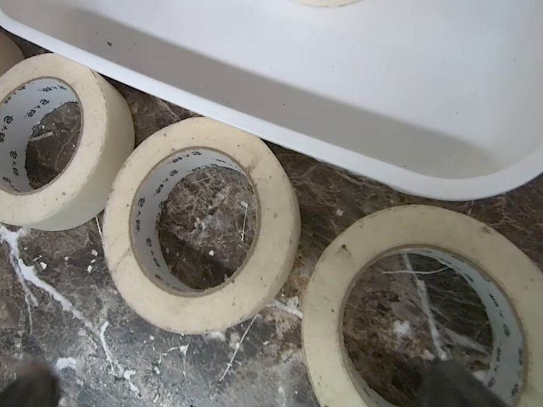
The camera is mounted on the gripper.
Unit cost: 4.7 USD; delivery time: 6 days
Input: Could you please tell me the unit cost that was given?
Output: The unit cost given is 4.7 USD.
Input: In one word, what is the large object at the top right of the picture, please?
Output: Tray
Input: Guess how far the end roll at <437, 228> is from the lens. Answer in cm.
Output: 19.6
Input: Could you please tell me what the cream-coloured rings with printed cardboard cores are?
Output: They are rolls of masking tape.
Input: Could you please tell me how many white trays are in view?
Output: Just one
